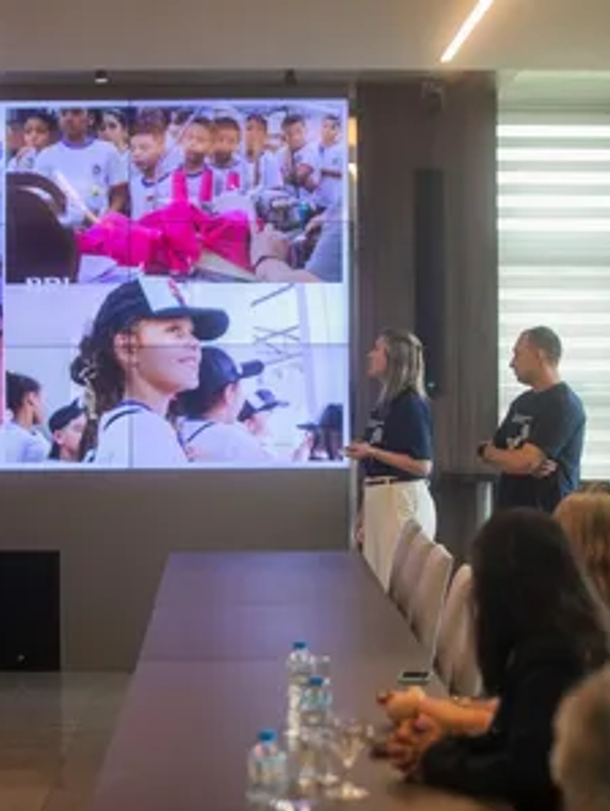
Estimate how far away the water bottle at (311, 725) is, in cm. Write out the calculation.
Opposite edges: (316, 675), (307, 788)
Physical span ≈ 23.4 cm
Span in pixels = √((316 − 307)² + (788 − 675)²) = 113 px
Focal length ≈ 1490 px
Depth = focal length × physical span / span in pixels = 1490 × 23.4 / 113 = 308.5 cm
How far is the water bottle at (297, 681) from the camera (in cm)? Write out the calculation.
Opposite edges: (298, 640), (298, 734)
Physical span ≈ 21.9 cm
Span in pixels = 734 − 640 = 94 px
Depth = focal length × physical span / span in pixels = 1490 × 21.9 / 94 = 347.1 cm
